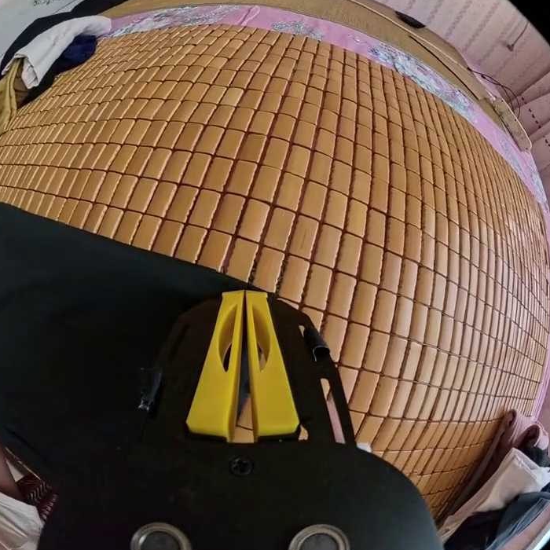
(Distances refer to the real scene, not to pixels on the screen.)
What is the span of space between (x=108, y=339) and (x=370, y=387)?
8.41 inches

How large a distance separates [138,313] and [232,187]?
0.123m

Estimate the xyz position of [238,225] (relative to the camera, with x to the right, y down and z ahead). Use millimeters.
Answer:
(-27, -38, 166)

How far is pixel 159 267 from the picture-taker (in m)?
0.143

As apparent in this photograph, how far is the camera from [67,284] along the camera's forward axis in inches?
5.16

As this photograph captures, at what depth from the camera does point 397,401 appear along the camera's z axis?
0.160 m

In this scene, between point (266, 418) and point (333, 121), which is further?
point (333, 121)

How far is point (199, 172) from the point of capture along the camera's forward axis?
0.169 meters

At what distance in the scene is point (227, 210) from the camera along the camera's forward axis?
0.546 ft

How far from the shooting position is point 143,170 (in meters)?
0.166

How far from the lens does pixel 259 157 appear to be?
0.178 metres

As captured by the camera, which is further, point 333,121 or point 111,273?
point 333,121

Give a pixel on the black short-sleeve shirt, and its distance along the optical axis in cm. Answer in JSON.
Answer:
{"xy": [75, 332], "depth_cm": 12.9}

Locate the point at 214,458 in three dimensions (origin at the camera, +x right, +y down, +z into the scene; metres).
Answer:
(-0.013, 0.044, 0.040)

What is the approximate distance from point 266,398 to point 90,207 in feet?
0.710

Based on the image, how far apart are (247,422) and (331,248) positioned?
14.9 centimetres

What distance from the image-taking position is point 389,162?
203mm

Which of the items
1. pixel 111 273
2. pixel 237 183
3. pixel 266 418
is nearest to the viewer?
pixel 266 418
